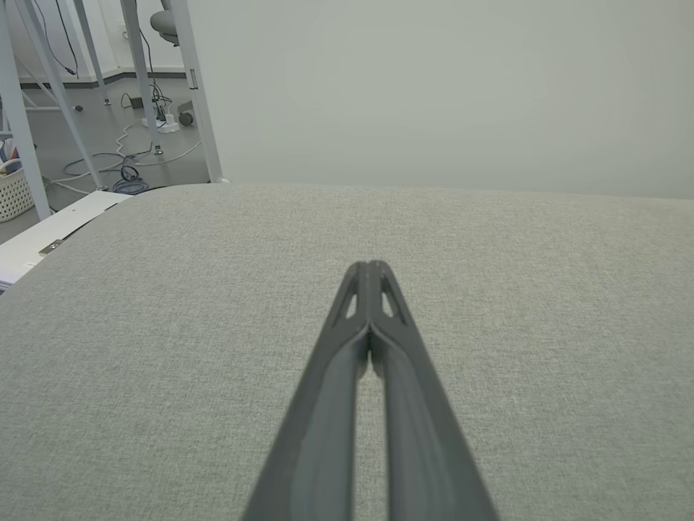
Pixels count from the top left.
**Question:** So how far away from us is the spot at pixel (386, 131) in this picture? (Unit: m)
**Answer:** ~0.644 m

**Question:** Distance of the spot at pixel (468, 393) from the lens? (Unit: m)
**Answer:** ~0.222 m

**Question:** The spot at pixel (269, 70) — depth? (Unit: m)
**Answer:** ~0.603 m

